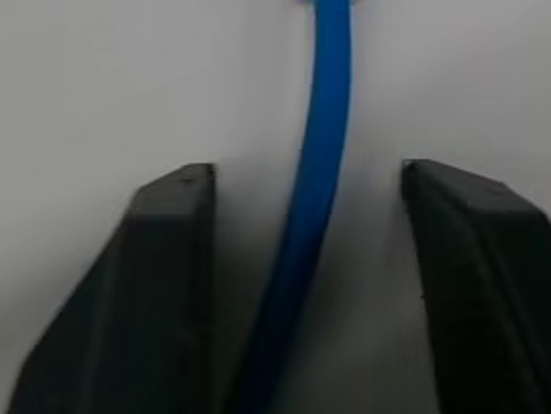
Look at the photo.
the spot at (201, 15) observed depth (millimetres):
109
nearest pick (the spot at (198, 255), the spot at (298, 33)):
spot at (198, 255)
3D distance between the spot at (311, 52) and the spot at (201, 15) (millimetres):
16
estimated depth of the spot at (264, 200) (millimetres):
99
